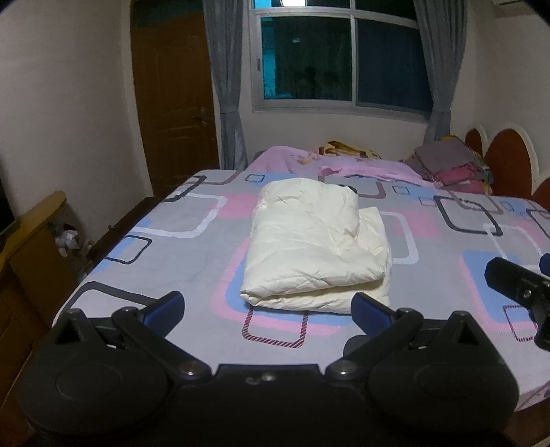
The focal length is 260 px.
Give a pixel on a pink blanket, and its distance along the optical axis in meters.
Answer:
(344,165), 1.118 meters

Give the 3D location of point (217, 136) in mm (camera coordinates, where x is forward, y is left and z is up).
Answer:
(2206, 478, 890)

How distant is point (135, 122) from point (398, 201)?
2542mm

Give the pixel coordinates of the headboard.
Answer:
[509, 162]

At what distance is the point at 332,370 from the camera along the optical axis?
0.190 ft

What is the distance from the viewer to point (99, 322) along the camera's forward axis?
0.265 feet

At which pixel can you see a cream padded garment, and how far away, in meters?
[316, 244], 0.443 meters

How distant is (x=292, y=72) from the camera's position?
190.7cm

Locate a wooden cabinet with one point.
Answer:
(31, 248)

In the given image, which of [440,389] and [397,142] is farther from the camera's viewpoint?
[397,142]

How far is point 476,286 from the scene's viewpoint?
424 millimetres

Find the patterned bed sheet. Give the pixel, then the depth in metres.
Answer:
(165, 241), 0.618 metres

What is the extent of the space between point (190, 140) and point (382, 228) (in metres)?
2.198

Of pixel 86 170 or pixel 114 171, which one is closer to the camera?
pixel 86 170

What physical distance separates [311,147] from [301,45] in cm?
94.9

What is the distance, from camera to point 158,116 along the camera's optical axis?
7.094 ft

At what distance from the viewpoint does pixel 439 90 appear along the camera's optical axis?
5.250 feet

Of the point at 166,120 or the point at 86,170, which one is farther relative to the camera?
the point at 166,120

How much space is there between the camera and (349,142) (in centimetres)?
208.0

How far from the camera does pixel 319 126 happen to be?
2058mm

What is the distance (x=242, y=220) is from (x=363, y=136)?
5.900ft

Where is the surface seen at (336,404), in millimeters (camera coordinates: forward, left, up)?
(47, -15, -38)
